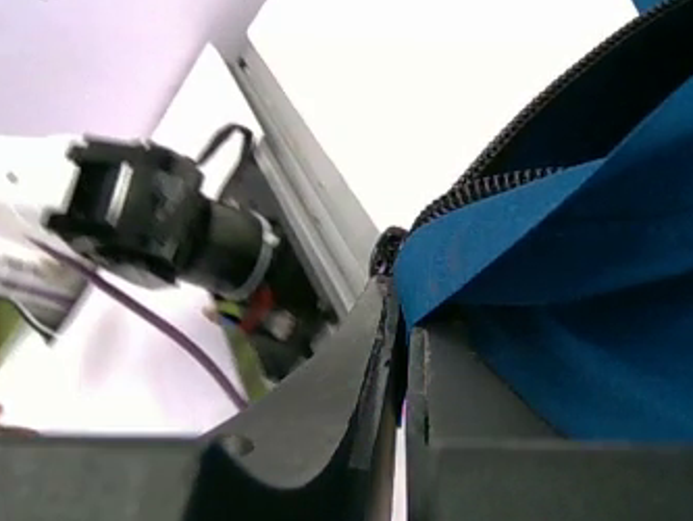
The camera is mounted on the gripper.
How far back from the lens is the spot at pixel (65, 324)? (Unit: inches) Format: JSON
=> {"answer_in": 36.2}
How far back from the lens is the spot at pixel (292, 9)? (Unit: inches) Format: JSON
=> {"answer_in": 29.0}
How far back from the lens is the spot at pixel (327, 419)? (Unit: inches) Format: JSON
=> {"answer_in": 3.3}
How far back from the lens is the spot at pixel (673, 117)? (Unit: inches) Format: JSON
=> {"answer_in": 5.5}
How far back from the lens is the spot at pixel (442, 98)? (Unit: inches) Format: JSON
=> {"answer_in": 20.5}
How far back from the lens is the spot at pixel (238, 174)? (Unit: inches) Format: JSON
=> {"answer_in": 27.5}
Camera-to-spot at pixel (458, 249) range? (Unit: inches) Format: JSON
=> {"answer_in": 4.8}
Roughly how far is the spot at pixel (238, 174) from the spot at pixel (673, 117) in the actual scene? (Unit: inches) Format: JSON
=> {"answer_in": 22.8}
